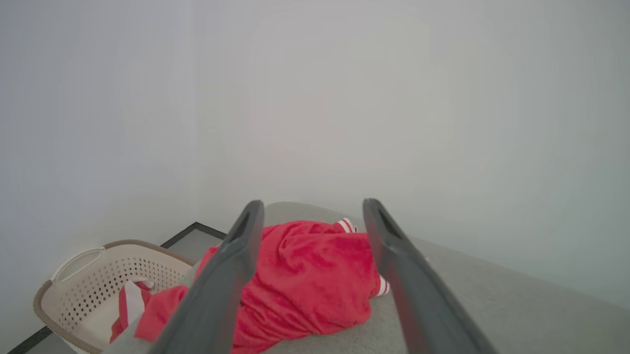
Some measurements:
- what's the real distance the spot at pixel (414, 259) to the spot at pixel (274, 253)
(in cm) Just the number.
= 26.3
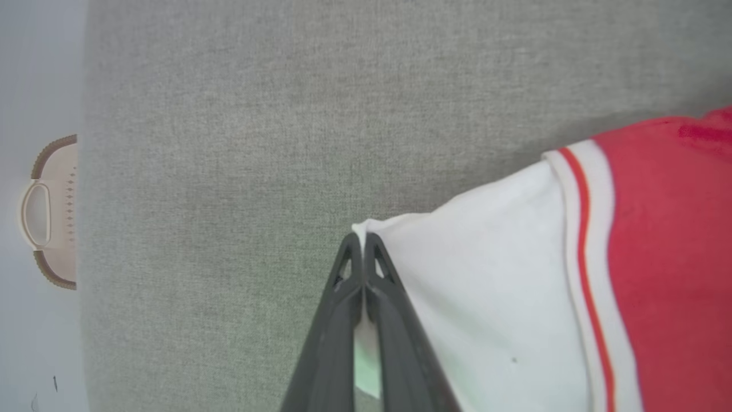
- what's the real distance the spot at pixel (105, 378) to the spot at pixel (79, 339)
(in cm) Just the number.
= 2.9
